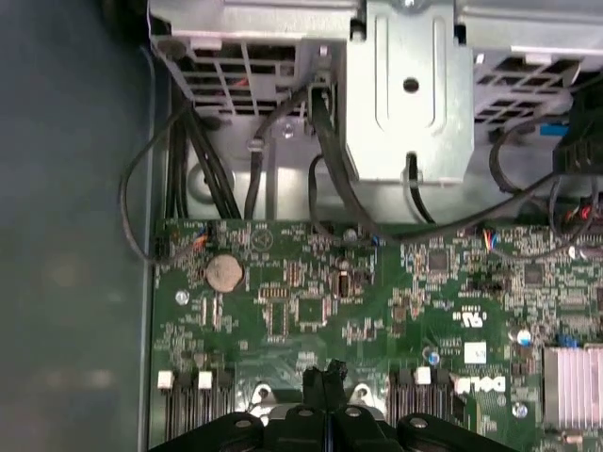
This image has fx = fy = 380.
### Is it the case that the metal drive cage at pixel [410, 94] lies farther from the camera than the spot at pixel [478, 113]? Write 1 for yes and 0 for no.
0

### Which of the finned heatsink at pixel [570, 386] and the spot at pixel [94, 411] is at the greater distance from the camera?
the finned heatsink at pixel [570, 386]

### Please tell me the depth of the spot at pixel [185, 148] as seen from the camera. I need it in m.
The camera is 0.230 meters from the spot at pixel [185, 148].

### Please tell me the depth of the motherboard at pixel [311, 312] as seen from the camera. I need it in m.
Depth: 0.214 meters.

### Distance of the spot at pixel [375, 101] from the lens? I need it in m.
Maybe 0.137 meters.

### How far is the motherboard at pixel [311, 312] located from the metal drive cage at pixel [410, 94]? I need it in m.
Best guess: 0.128 meters.

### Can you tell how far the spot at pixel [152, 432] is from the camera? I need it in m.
The camera is 0.204 meters from the spot at pixel [152, 432].

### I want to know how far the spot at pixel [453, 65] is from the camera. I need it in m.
Looks like 0.139 meters.

